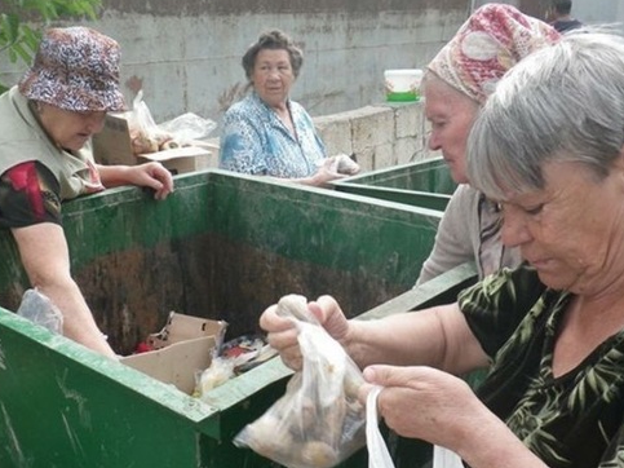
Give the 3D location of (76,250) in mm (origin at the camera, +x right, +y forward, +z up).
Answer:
(-891, 2484, -61)

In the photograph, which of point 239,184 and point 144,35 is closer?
point 239,184

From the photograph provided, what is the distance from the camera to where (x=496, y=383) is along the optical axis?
1.30 metres

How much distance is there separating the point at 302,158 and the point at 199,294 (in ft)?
3.67

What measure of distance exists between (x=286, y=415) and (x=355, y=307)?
4.61 feet

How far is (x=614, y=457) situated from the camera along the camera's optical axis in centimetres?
91

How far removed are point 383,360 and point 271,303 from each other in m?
1.39

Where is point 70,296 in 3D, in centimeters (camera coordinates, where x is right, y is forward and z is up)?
(-71, 193, -19)

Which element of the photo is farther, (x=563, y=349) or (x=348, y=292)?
(x=348, y=292)

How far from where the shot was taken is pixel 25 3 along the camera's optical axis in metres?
2.75

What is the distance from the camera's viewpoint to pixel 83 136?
2.20 meters

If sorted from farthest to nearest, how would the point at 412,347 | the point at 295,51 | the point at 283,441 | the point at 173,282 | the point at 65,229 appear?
the point at 295,51
the point at 173,282
the point at 65,229
the point at 412,347
the point at 283,441

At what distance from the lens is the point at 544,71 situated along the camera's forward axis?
104cm

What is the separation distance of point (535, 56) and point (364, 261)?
4.68 ft

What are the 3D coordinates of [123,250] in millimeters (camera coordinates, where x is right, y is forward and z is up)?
(-762, 2650, -65)

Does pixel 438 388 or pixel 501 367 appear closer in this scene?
pixel 438 388

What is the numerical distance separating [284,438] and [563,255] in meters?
0.57

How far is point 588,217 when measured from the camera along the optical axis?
1018 millimetres

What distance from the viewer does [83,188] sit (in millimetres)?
2408

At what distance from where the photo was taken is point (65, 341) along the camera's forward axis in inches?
54.2

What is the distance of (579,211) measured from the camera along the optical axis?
101 cm

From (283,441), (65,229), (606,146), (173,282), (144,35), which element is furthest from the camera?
(144,35)

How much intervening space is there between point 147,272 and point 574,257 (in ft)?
6.66
